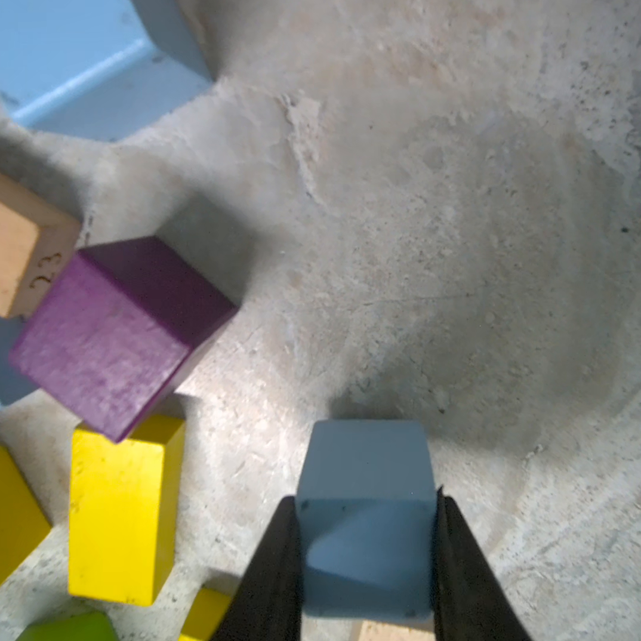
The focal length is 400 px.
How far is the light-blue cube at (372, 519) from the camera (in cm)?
8.2
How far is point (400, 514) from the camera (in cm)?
8.2
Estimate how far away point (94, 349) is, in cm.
8.3
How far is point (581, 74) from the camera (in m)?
0.099
